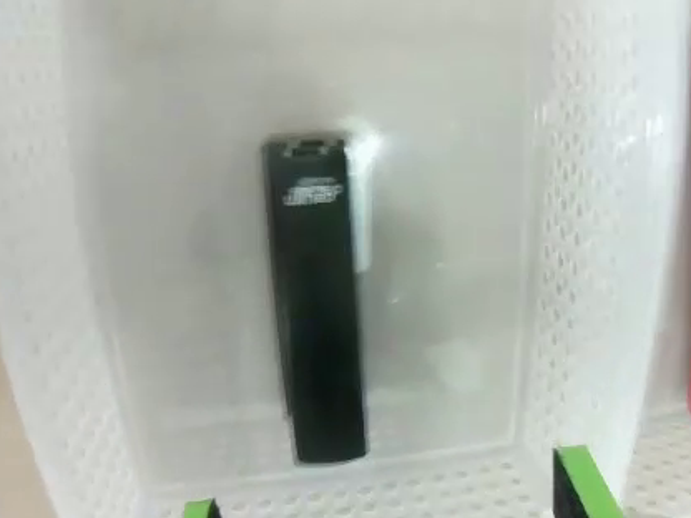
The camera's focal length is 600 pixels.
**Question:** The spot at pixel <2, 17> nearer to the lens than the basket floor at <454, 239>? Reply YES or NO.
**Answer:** YES

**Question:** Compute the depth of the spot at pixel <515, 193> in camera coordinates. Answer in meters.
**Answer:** 0.247 m

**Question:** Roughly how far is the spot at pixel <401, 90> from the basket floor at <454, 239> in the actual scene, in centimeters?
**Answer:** 6.6 cm

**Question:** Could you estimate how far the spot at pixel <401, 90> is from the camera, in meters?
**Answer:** 0.228 m

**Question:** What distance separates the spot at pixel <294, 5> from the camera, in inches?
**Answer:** 8.4 in

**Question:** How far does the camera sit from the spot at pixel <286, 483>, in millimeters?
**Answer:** 270 mm

